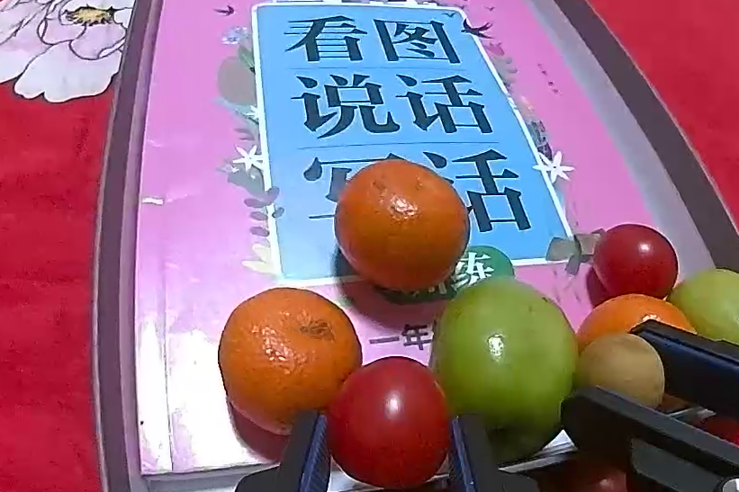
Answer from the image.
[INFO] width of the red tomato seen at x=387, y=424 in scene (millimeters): 26
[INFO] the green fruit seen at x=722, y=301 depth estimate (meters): 0.16
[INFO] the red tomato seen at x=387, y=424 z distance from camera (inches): 4
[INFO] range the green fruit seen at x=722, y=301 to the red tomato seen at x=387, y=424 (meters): 0.13
